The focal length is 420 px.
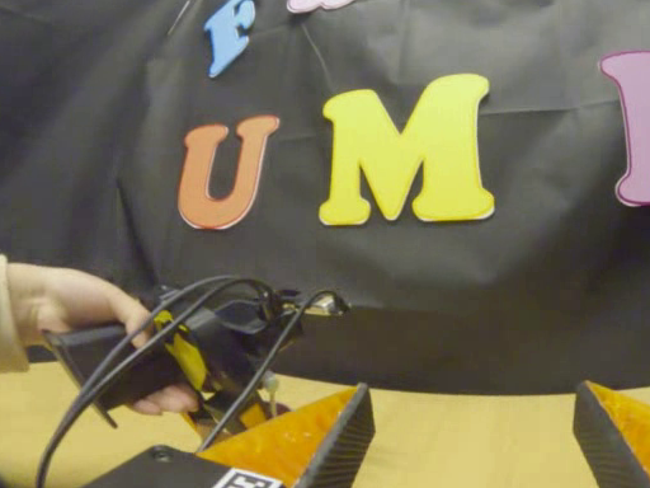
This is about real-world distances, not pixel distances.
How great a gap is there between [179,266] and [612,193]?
3.531ft

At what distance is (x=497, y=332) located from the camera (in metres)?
0.64

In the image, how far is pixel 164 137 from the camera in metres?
1.29

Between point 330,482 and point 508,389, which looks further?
point 508,389

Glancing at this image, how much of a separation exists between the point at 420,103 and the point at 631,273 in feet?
1.80

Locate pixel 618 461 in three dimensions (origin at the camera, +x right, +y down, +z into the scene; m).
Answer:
(0.071, 0.074, 0.076)

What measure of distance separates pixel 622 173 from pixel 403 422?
0.57 m

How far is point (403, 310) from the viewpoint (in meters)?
0.73

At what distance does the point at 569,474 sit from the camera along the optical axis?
33.5 centimetres

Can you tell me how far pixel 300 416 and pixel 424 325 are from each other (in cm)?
61.6

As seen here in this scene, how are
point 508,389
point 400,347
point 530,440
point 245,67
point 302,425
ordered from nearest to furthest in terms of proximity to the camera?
point 302,425, point 530,440, point 508,389, point 400,347, point 245,67

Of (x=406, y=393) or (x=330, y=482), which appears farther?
(x=406, y=393)

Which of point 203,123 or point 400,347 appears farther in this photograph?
point 203,123

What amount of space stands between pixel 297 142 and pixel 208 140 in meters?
0.36

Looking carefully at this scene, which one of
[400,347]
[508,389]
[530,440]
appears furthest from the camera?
[400,347]

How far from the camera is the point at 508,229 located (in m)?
0.64

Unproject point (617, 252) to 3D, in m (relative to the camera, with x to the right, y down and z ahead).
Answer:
(0.449, 0.024, 0.513)

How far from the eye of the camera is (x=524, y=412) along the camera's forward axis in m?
0.54

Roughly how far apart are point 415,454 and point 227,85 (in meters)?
1.18

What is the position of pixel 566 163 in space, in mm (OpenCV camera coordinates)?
(390, -150, 565)

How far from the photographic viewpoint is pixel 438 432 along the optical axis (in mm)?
521

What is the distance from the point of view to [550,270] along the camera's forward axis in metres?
0.59

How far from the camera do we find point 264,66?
107.9cm
